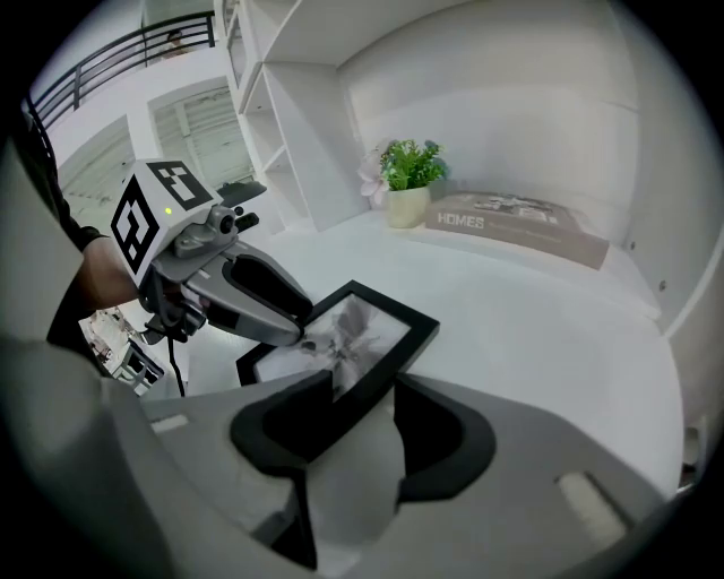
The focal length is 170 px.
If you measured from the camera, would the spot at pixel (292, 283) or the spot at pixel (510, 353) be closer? The spot at pixel (510, 353)
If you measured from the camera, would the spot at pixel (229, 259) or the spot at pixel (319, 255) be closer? The spot at pixel (229, 259)
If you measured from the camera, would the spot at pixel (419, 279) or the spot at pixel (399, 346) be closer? The spot at pixel (399, 346)
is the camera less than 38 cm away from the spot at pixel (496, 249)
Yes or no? Yes
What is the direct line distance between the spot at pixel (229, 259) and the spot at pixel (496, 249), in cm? 32.3 cm
